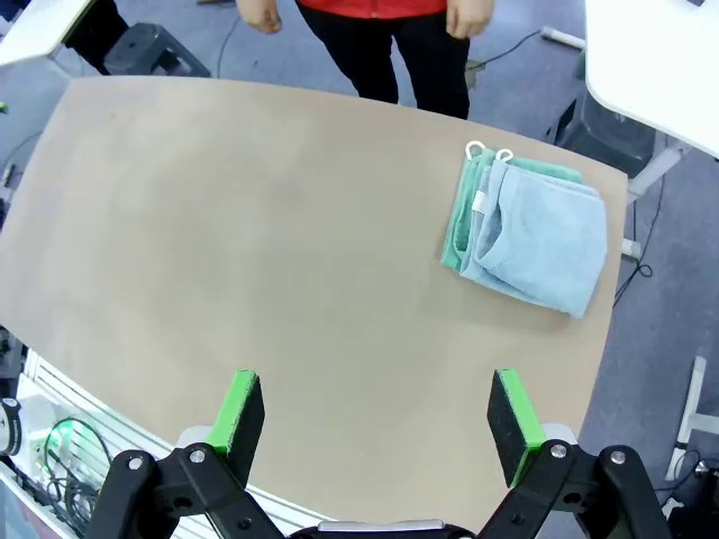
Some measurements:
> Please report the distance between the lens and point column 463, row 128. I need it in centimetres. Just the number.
57.0
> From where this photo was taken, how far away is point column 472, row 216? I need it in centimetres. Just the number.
50.6
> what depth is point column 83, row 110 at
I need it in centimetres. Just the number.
69.9
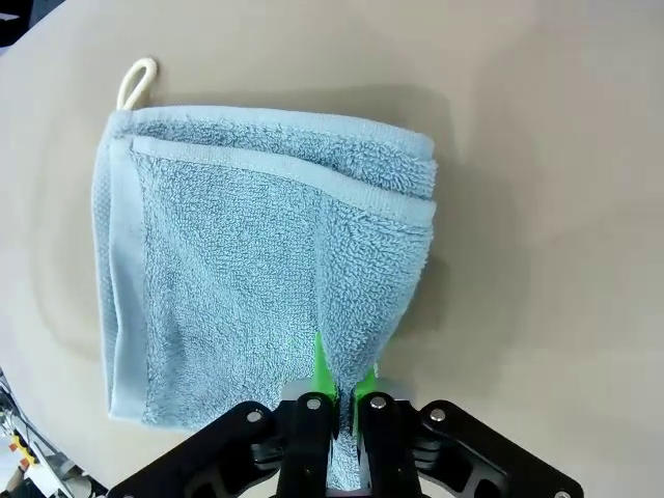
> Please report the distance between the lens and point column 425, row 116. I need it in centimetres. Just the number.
12.7
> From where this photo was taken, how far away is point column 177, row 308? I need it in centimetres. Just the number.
17.6
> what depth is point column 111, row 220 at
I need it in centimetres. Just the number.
16.8
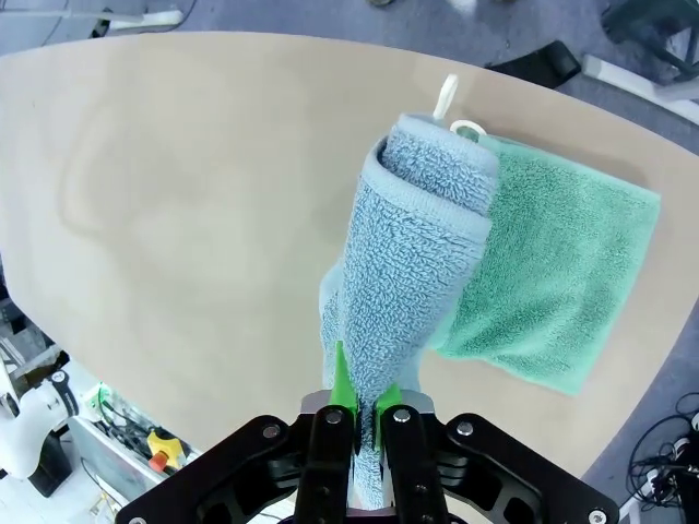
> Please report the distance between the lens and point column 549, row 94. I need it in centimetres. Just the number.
25.9
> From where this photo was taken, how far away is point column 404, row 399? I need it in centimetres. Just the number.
12.5
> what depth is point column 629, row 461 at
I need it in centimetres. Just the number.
121.5
